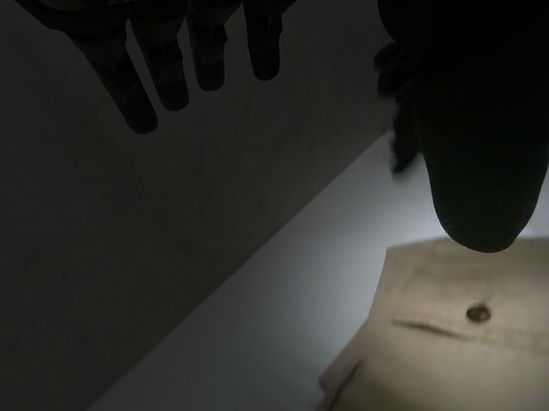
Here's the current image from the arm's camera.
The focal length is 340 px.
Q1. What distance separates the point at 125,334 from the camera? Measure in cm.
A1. 62.0 cm

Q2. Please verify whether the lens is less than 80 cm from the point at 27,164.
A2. yes

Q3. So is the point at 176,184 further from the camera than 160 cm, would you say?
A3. no

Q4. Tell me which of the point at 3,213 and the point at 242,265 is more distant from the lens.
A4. the point at 242,265

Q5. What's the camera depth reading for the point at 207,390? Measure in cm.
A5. 43.3 cm

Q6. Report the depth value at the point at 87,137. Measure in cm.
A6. 59.7 cm

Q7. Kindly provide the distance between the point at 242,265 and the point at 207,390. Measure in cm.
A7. 31.9 cm

